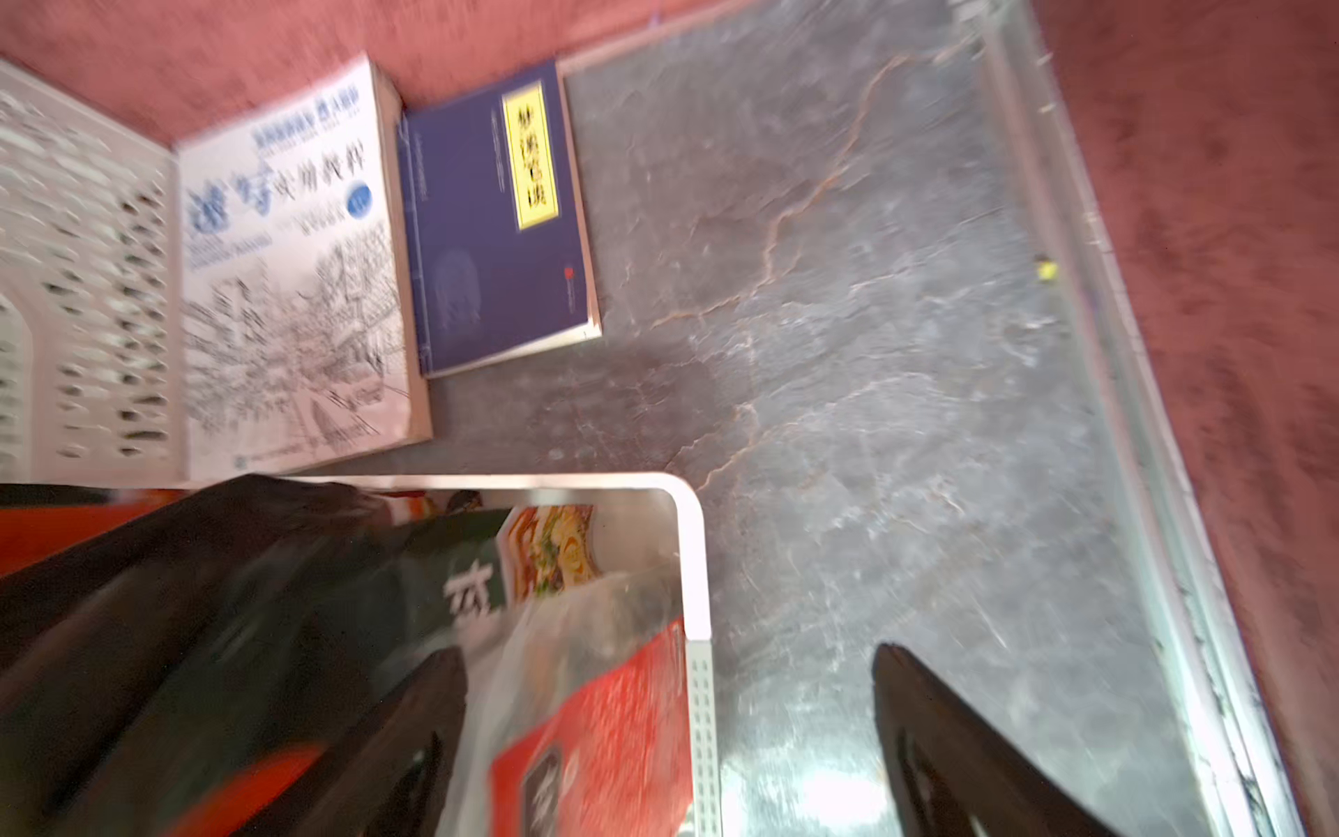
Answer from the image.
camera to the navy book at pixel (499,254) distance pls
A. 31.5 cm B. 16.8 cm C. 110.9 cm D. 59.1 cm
A
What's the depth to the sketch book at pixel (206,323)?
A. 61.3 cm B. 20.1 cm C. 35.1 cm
C
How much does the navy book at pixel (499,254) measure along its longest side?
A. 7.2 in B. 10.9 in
A
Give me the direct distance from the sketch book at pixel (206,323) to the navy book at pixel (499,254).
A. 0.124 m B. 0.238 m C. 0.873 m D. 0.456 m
B
